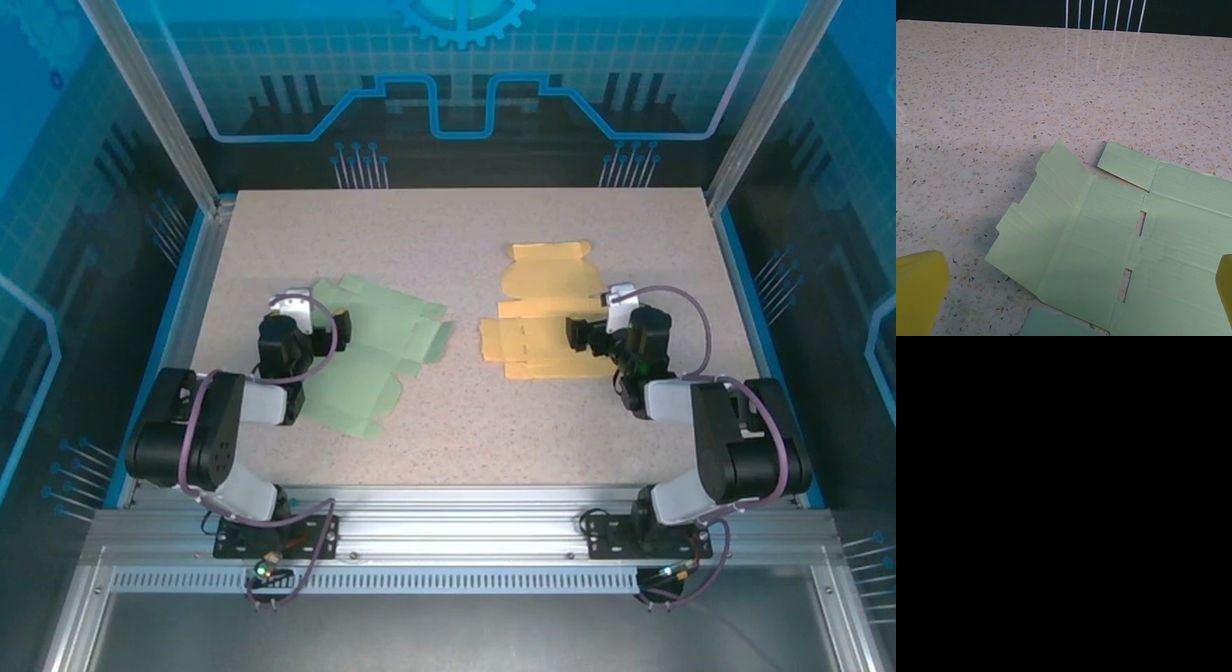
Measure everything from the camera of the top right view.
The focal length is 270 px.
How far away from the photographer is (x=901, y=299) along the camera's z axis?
74 mm

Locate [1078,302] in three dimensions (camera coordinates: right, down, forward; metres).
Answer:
(0.008, 0.076, 0.154)

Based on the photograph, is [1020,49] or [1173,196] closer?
[1173,196]

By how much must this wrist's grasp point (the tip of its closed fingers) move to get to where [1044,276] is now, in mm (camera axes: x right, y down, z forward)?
(-18, 31, 71)

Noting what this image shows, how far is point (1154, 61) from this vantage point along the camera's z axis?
350 millimetres

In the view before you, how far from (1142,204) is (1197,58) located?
26.8cm

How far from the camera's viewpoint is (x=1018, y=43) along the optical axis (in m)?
0.37

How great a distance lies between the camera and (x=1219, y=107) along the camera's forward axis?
284 millimetres

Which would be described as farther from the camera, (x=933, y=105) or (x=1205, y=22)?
(x=1205, y=22)

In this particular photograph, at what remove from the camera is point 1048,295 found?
156mm

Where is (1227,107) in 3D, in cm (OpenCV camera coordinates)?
(17.8, -6.6, 28.6)

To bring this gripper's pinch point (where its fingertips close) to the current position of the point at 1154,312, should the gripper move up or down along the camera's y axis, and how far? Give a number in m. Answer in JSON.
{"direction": "down", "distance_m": 0.048}

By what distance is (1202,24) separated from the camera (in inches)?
15.66

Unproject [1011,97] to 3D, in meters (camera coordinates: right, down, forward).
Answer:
(-0.054, -0.074, 0.287)

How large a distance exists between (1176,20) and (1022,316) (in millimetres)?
434

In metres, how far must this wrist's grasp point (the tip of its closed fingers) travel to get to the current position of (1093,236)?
0.09

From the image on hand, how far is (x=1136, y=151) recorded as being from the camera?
23.7cm

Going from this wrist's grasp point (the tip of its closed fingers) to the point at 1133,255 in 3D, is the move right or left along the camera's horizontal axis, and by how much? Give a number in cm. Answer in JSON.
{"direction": "right", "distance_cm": 3.9}

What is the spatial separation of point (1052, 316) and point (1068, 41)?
1.135 feet

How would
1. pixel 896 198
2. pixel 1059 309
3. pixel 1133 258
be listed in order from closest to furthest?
pixel 1059 309
pixel 1133 258
pixel 896 198

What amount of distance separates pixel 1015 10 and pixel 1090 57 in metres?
0.14

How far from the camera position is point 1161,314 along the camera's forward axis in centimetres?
15.0

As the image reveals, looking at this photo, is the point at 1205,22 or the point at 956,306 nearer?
the point at 956,306

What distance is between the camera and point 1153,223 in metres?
0.19

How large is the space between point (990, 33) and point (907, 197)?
0.28m

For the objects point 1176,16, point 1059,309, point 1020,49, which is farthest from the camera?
point 1176,16
